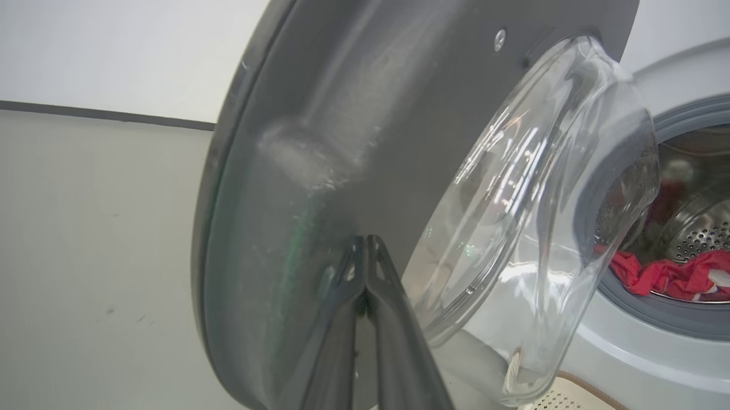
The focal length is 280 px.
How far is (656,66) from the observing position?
302 mm

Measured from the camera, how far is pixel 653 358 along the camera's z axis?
39.2 cm

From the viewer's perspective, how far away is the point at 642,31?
0.987 ft

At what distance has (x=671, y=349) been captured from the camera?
376 mm

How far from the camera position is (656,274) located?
1.372 feet

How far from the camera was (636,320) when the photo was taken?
39.8cm
